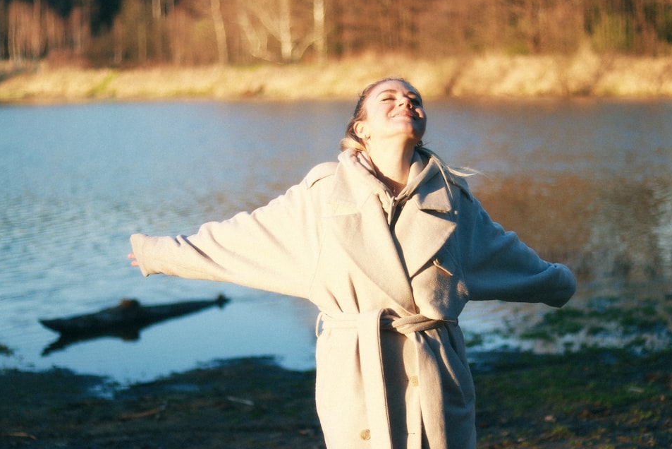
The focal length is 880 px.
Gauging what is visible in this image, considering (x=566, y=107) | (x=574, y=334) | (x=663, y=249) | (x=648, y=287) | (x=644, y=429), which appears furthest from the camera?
(x=566, y=107)

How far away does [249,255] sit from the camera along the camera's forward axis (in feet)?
10.2

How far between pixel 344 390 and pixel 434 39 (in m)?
45.2

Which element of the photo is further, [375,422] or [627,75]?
[627,75]

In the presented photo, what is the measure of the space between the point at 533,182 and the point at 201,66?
39900 millimetres

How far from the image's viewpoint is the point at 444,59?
43.5 m

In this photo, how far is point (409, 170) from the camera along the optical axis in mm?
2998

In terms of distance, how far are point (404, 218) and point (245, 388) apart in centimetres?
460

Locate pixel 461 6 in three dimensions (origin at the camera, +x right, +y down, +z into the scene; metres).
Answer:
(6.69, -11.63, 46.84)

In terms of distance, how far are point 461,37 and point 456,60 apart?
3.56m

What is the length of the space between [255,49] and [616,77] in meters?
23.0

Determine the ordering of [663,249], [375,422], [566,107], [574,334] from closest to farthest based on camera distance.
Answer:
1. [375,422]
2. [574,334]
3. [663,249]
4. [566,107]

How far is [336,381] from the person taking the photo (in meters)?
2.90

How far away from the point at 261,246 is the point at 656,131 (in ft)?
81.3

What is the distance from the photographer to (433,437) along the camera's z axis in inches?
111

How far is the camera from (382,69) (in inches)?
1752

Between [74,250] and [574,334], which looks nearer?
[574,334]

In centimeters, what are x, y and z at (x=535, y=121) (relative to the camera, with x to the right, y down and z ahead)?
(674, -347, 2970)

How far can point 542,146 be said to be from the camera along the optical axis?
80.3 feet

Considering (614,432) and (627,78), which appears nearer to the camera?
(614,432)

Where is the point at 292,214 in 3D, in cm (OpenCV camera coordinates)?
(-15, -4, 303)

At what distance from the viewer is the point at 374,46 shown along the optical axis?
5112cm

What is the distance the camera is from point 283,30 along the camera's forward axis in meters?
50.8
